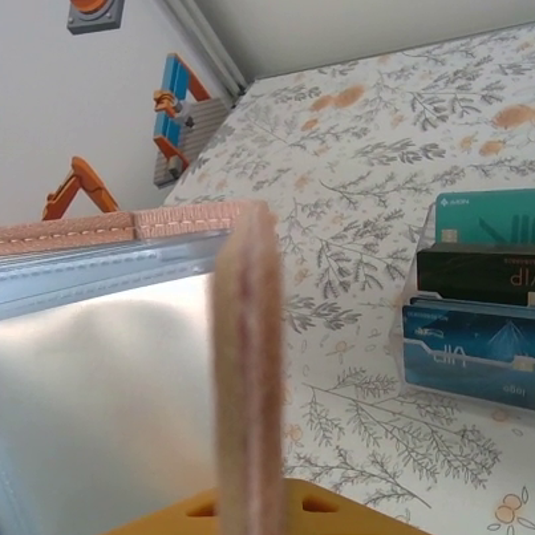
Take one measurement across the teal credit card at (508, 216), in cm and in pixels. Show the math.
Actual size ≈ 3.2 cm
Edge pixels: (508, 190), (508, 243)
Size in pixels = 243 − 190 = 53 px
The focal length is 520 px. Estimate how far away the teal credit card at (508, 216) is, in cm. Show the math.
Distance from the camera = focal length × actual size / size in pixels = 520 × 3.2 / 53 = 31.4 cm
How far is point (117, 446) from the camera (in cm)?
10.1
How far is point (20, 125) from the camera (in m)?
0.679
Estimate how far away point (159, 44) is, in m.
0.787
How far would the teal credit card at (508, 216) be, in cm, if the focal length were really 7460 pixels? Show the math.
Distance from the camera = focal length × actual size / size in pixels = 7460 × 3.2 / 53 = 450.4 cm
